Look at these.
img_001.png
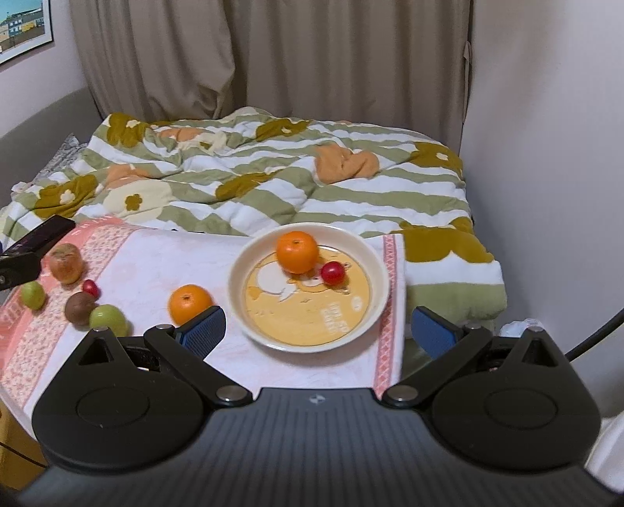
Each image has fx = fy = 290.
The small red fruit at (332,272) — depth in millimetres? 362
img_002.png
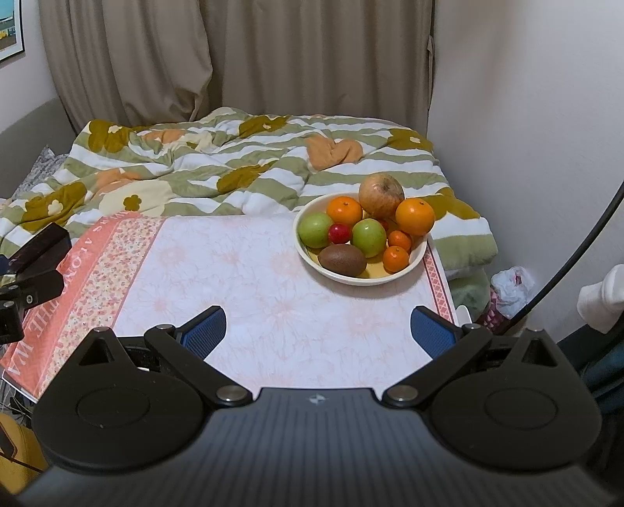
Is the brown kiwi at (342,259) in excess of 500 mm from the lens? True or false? False
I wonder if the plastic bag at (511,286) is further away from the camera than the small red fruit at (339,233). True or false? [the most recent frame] True
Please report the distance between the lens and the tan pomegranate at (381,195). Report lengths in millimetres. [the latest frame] 419
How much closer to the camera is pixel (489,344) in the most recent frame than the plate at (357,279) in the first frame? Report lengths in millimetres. 302
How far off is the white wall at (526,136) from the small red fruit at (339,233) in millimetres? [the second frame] 701
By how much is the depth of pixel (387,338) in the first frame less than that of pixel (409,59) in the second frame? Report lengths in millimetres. 916
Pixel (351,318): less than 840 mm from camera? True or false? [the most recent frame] True
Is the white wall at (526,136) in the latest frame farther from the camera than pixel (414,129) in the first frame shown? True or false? False
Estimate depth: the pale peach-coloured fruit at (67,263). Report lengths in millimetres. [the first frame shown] 350
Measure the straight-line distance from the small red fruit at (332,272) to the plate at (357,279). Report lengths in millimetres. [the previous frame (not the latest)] 38
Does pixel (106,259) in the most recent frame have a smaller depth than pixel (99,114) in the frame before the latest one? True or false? True
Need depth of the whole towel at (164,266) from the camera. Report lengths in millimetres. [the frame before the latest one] 410
